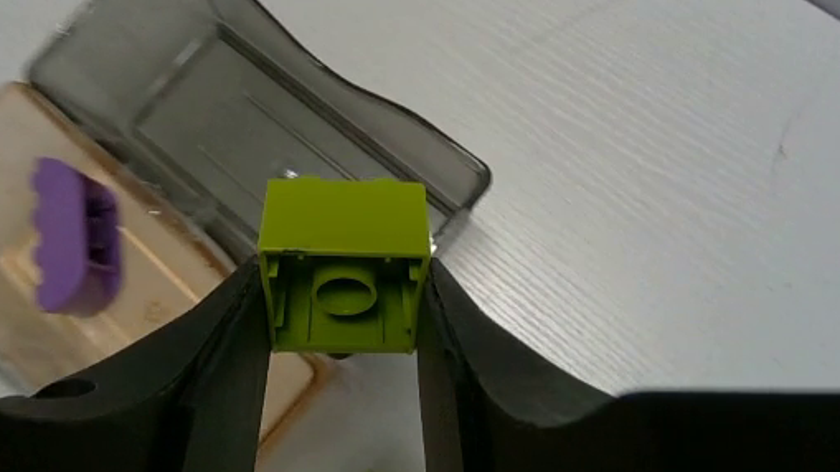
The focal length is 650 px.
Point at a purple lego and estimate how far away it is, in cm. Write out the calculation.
Pixel: (78, 253)
Edge pixels: (74, 171), (80, 314)
Size in pixels = sqrt((80 - 74)^2 + (314 - 171)^2) = 143 px
Physical size ≈ 5.8 cm
Depth = focal length * physical size / size in pixels = 650 * 5.8 / 143 = 26.4 cm
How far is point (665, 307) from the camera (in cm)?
26.0
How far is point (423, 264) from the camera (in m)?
0.13
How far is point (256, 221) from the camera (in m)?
0.28
